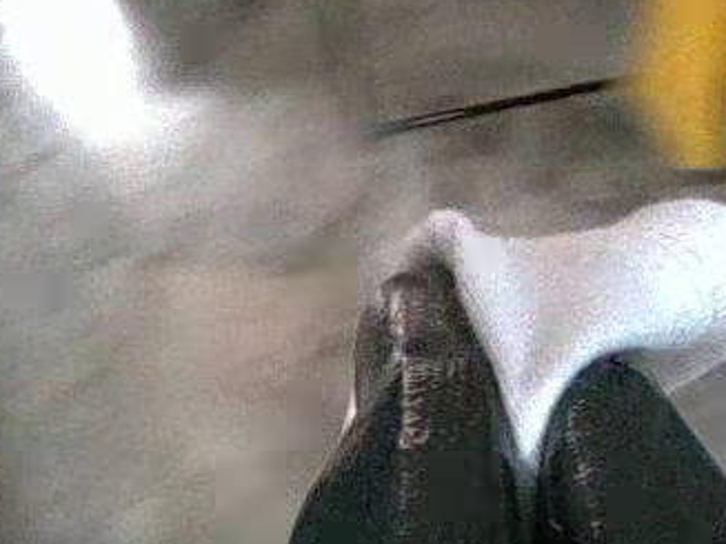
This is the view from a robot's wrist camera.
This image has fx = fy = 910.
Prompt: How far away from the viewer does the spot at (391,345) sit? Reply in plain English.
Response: The estimated depth of the spot at (391,345) from the camera is 78 millimeters.

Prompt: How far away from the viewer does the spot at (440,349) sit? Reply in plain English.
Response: The estimated depth of the spot at (440,349) from the camera is 73 millimeters.

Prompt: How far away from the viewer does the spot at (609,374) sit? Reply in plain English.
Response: The estimated depth of the spot at (609,374) from the camera is 70 millimeters.

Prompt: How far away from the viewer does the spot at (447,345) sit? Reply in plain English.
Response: The estimated depth of the spot at (447,345) from the camera is 73 millimeters.

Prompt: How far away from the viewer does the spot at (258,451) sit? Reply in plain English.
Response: The estimated depth of the spot at (258,451) from the camera is 924 millimeters.

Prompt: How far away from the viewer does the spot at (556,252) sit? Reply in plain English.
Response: The estimated depth of the spot at (556,252) from the camera is 82 millimeters.

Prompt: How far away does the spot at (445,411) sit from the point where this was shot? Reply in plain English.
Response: In this image, the depth of the spot at (445,411) is roughly 66 millimeters.

